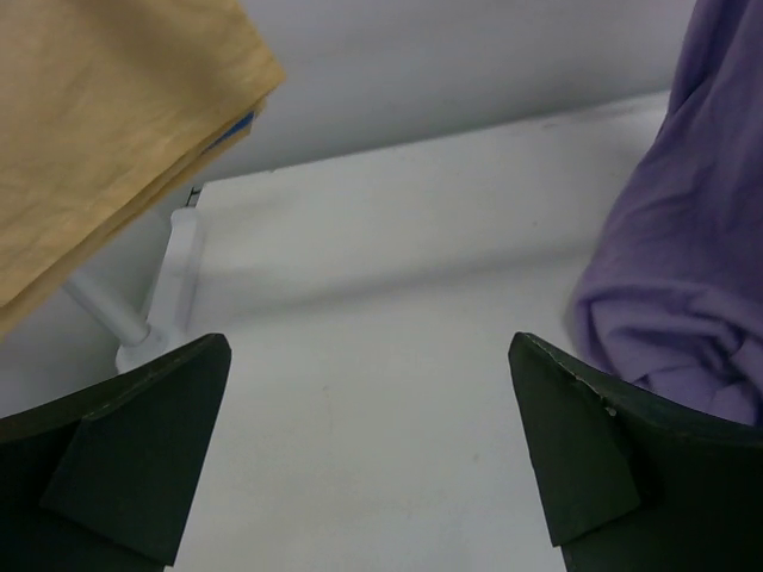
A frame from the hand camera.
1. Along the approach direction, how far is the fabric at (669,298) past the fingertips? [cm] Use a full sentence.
Depth-wise, along the approach, the fabric at (669,298) lies in front of the fingers by 10.7 cm.
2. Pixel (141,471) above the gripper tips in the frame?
No.
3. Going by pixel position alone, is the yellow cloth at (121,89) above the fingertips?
Yes.
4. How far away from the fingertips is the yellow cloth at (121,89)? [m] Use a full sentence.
The yellow cloth at (121,89) sits 0.185 m from the gripper's fingertips.
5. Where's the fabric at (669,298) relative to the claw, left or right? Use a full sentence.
Horizontally, the fabric at (669,298) is offset from the gripper to the right.
